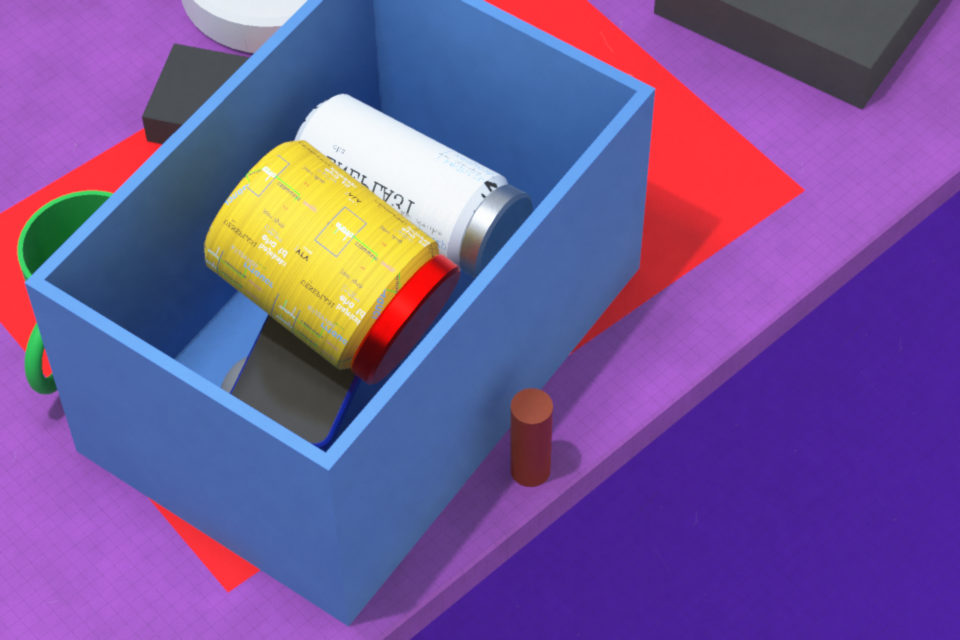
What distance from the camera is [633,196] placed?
127.4 cm

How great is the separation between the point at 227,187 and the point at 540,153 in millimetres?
191

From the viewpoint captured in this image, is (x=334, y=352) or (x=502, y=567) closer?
(x=334, y=352)

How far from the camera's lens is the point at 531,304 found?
47.75 inches

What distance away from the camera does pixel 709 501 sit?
2294mm

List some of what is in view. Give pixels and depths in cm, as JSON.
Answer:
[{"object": "jar", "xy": [330, 260], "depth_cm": 115.2}]

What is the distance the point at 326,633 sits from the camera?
121.3 centimetres

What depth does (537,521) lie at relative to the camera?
126.5 centimetres

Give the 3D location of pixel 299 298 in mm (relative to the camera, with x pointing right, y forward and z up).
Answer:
(-96, 1160, 11)

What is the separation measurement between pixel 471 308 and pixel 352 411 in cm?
18.2

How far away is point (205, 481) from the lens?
1.188m

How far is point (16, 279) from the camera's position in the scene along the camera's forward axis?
1352mm

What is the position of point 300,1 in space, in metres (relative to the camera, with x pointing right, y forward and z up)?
(-0.118, 1.435, 0.210)

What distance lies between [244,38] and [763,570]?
1023 mm

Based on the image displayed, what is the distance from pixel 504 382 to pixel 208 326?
20.2 cm

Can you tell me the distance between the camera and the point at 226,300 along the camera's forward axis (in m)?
1.335

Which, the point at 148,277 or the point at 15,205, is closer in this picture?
the point at 148,277

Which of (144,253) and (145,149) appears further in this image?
(145,149)
